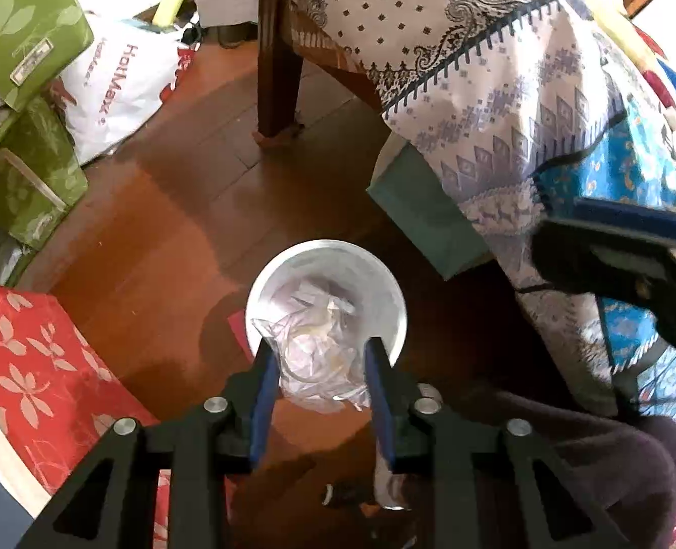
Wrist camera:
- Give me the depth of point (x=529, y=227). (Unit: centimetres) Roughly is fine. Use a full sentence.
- Along the camera's viewing axis, point (x=529, y=227) is 23cm out.
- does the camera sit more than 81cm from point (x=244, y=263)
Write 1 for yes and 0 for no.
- 0
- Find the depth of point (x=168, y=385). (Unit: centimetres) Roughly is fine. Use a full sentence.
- Point (x=168, y=385) has a depth from the camera of 46cm.
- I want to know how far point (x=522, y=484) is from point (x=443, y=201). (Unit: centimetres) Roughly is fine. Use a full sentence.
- The direct distance between point (x=522, y=484) and point (x=443, y=201) works out to 47cm.
